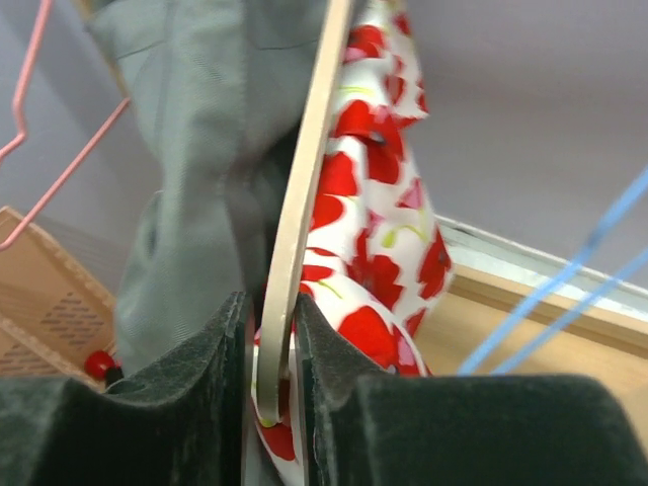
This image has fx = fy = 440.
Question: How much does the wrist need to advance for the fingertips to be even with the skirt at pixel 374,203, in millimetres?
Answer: 79 millimetres

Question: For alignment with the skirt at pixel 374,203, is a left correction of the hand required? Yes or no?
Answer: no

